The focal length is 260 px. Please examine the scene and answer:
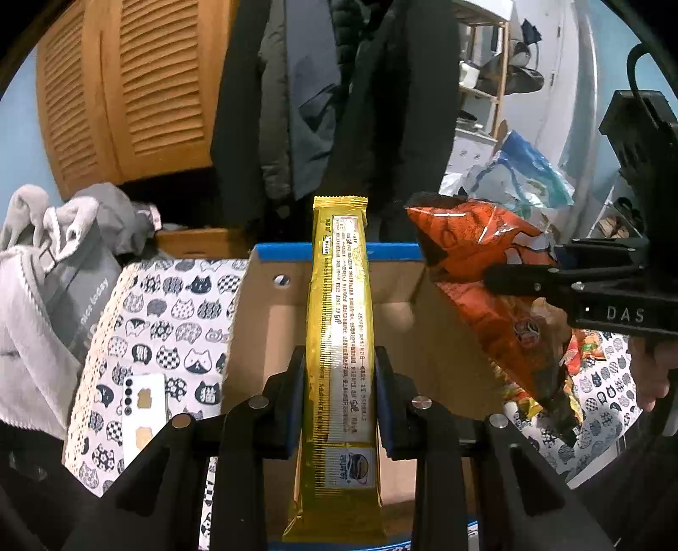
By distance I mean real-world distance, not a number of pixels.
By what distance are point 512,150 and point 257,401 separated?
2.140ft

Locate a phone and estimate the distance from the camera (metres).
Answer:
(142, 407), 0.242 metres

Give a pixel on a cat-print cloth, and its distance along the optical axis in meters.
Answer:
(165, 322), 0.338 meters

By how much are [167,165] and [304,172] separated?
39.4 cm

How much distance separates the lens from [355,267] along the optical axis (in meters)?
0.14

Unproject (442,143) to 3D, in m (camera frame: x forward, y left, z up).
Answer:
(0.430, -0.209, 0.282)

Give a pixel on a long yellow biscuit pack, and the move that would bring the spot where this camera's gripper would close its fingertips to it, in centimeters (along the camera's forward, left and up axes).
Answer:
[341, 322], offset (-1.2, -0.2, 1.8)

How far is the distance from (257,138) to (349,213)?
42.6cm

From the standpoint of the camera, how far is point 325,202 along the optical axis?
6.71 inches

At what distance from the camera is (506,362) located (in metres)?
0.14

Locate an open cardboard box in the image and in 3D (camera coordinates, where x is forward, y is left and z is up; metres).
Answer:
(271,322), at (0.355, 0.092, -0.051)

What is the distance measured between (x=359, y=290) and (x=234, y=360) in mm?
141

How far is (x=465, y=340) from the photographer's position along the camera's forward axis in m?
0.24

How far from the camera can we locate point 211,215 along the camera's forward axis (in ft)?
2.44

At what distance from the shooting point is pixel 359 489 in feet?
0.24

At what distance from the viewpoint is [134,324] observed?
0.32m

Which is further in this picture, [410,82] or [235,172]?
[235,172]

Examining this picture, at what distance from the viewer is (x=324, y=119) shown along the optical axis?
49.4 centimetres

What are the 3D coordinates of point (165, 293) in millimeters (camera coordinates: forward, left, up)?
(367, 288, -13)

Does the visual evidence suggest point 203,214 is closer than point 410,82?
No

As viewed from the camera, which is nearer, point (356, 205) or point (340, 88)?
point (356, 205)
